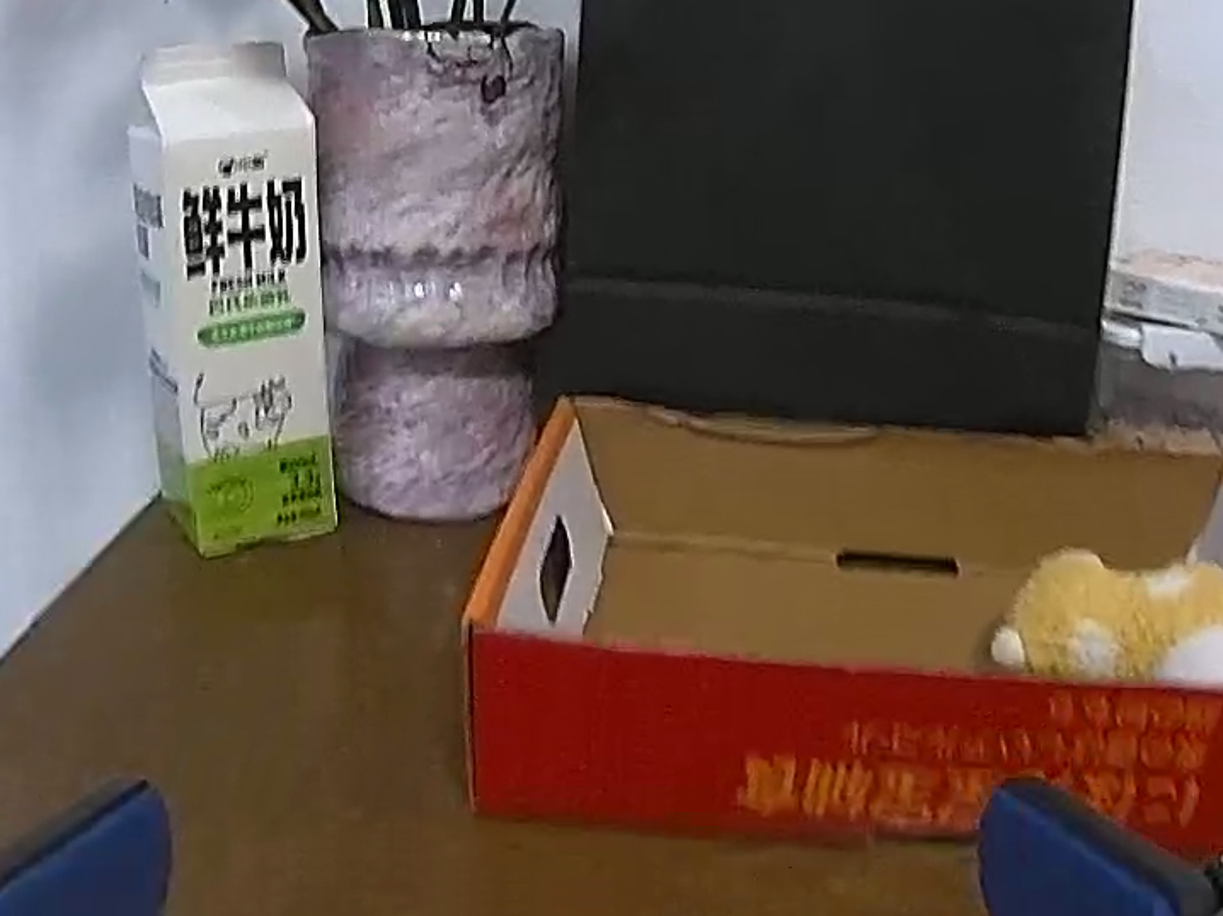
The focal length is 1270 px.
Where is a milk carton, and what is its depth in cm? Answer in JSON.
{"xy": [227, 137], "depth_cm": 52.0}
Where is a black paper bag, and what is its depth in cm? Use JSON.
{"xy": [842, 143], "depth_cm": 53.9}
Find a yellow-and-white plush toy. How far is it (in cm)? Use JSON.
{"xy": [1079, 620], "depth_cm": 44.9}
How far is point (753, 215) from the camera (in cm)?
55.5
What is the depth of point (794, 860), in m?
0.384
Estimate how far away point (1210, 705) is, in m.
0.352
